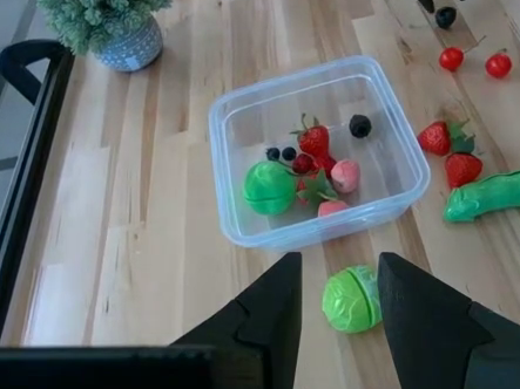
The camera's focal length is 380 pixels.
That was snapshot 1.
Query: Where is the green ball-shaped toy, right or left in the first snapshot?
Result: right
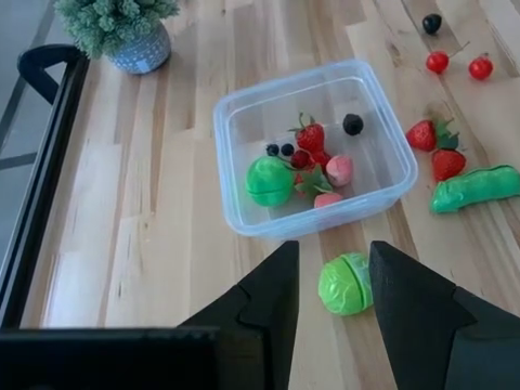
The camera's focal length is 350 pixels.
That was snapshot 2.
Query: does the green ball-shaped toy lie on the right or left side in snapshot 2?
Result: right
